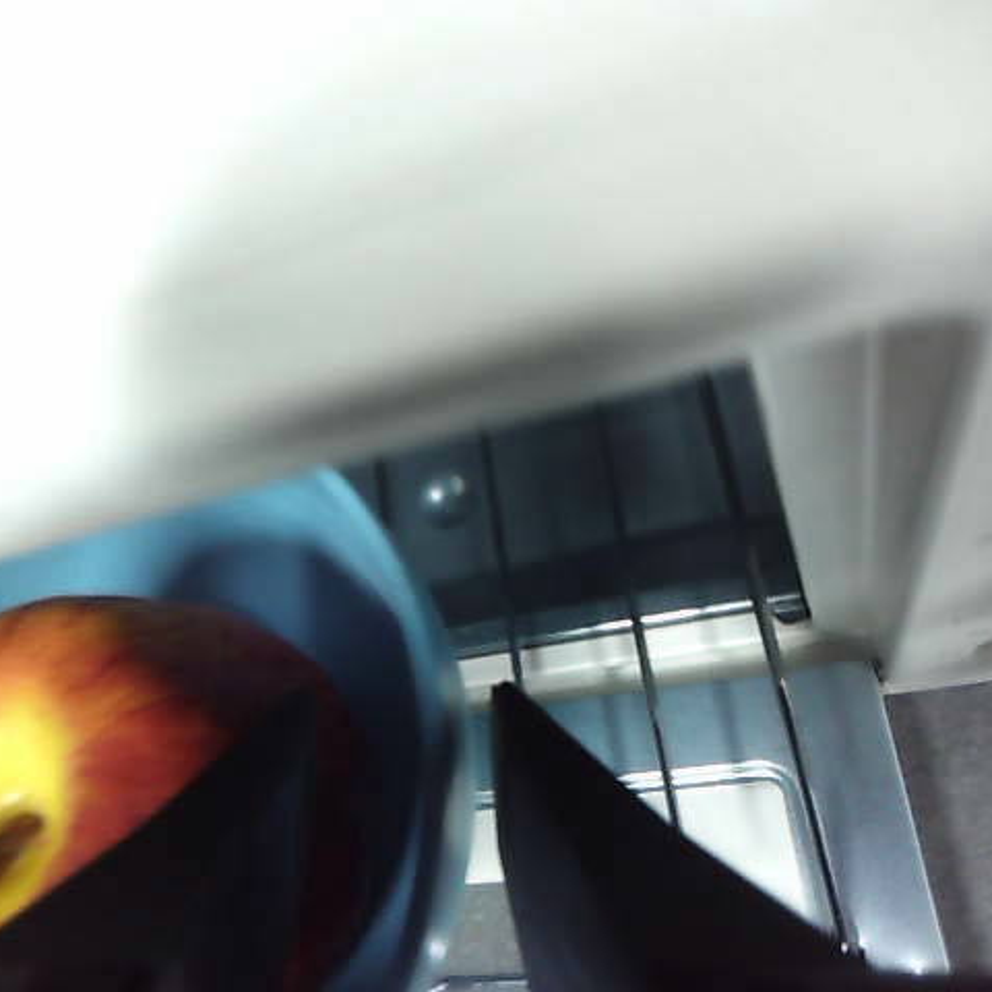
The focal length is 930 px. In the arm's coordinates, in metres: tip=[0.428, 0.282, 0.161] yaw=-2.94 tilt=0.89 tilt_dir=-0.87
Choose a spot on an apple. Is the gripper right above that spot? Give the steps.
Apple: at (73, 711)
Spot straight below the gripper: (406, 716)
Error right in the picture ≈ -0.037 m
Error up in the picture ≈ -0.001 m
Picture right, in the arm's axes = (cos(yaw), sin(yaw)) = (cos(-2.94), sin(-2.94)) = (-0.980, -0.200)
Picture up, in the arm's axes = (-sin(yaw), cos(yaw)) = (0.200, -0.980)
Move = error right · picture right + error up · picture up = -0.037 · (-0.980, -0.200) + (-0.001) · (0.200, -0.980) = (0.036, 0.008) m
Goal = tip + move = (0.428, 0.282) + (0.036, 0.008) = (0.464, 0.290) m
Length of the move = √(0.036² + 0.008²) = 0.037 m
Lined up (within 0.02 m)? 0.037 ≥ 0.02, so no
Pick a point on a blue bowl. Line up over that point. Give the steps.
Blue bowl: at (292, 552)
Spot straight below the gripper: (406, 716)
Error right in the picture ≈ -0.028 m
Error up in the picture ≈ 0.029 m
Picture right, in the arm's axes = (cos(yaw), sin(yaw)) = (cos(-2.94), sin(-2.94)) = (-0.980, -0.200)
Picture up, in the arm's axes = (-sin(yaw), cos(yaw)) = (0.200, -0.980)
Move = error right · picture right + error up · picture up = -0.028 · (-0.980, -0.200) + 0.029 · (0.200, -0.980) = (0.033, -0.023) m
Goal = tip + move = (0.428, 0.282) + (0.033, -0.023) = (0.461, 0.259) m
Length of the move = √(0.033² + (-0.023)²) = 0.040 m
Lined up before moving (within 0.02 m)? 0.040 ≥ 0.02, so no
